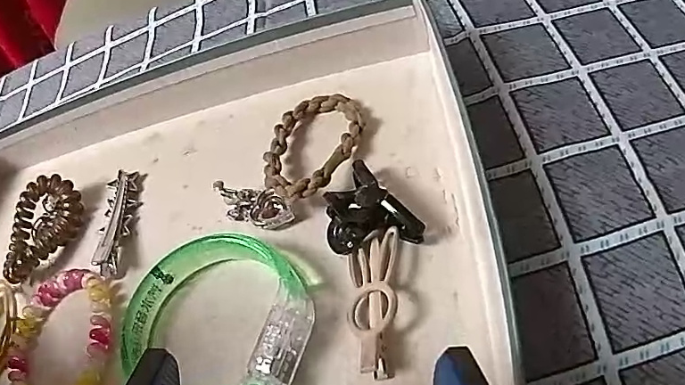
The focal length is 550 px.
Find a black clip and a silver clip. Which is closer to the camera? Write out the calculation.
Black clip: pixel (365, 207), depth ≈ 19.5 cm
Silver clip: pixel (122, 207), depth ≈ 25.5 cm
Depths: 19.5 < 25.5
Closer: black clip
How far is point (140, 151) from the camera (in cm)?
28.3
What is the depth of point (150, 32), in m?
0.370
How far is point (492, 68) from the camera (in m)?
0.237
